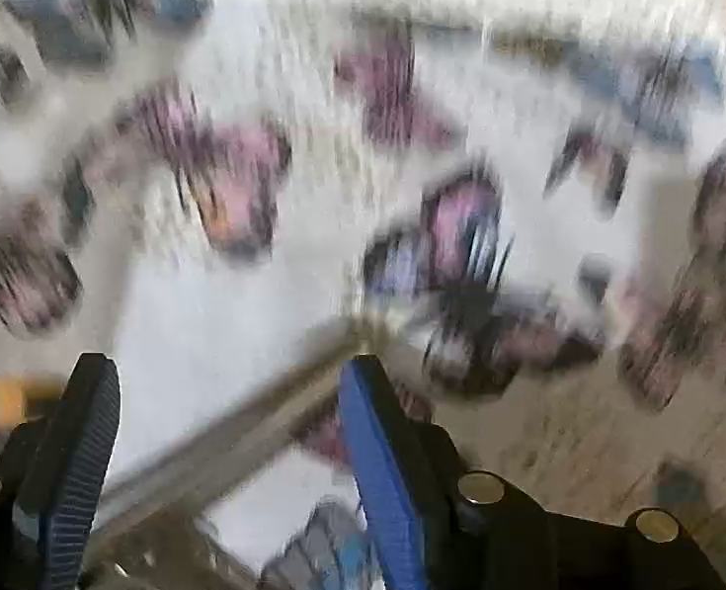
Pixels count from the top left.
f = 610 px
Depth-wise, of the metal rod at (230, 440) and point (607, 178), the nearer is the metal rod at (230, 440).
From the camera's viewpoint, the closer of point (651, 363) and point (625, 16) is point (651, 363).
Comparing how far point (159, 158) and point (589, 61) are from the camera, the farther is point (589, 61).
